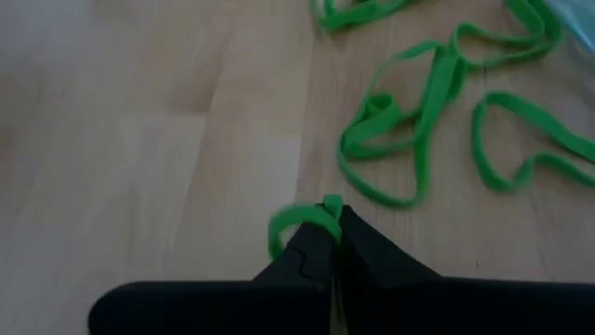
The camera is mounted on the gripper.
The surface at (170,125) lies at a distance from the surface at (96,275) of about 6.5 centimetres.
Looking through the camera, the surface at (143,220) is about 11.6 centimetres away.
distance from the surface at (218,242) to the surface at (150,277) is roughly 2.7 centimetres
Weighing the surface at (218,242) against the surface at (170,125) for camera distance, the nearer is the surface at (218,242).
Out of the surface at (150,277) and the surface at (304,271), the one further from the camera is the surface at (150,277).
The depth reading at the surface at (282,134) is 12.6 centimetres.
